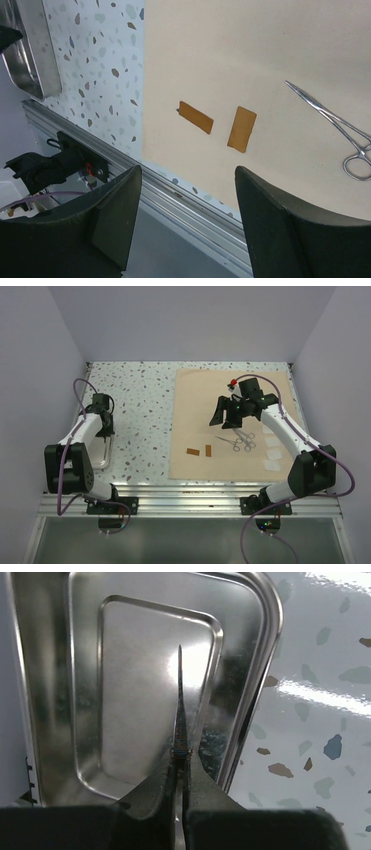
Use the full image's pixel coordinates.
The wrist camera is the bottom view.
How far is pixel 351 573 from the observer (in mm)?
136

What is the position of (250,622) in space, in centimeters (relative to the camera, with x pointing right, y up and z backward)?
(4.3, 5.8, -16.2)

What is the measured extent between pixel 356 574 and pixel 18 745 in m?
0.344

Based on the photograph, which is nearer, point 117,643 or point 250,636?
point 250,636

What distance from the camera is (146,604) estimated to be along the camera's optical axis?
17.6 centimetres

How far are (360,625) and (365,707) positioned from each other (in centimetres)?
5.4

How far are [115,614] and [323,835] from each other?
0.625 feet

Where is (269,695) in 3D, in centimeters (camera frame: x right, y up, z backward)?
(6.1, 1.1, -17.9)

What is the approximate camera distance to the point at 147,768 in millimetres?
241

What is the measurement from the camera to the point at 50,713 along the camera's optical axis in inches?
8.33

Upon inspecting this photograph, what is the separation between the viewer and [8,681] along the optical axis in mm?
249

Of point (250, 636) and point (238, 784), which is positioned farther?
point (238, 784)

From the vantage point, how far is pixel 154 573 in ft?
0.546

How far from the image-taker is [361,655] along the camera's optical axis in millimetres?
151

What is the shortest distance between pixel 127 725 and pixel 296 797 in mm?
158

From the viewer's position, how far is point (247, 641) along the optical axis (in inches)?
6.59
